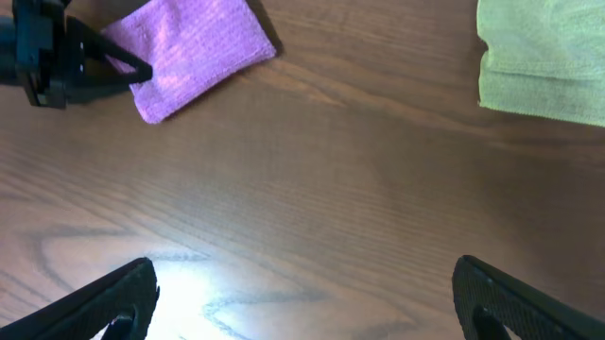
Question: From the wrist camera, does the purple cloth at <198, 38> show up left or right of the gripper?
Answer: Left

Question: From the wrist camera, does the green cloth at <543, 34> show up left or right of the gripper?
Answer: Right

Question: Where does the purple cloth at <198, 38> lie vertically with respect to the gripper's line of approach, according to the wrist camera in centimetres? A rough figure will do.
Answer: Up: 6 cm

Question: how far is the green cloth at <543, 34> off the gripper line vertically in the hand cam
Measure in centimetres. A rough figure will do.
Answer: Up: 7 cm

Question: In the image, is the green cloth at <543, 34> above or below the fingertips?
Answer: Above

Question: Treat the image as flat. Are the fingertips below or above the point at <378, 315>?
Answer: Above

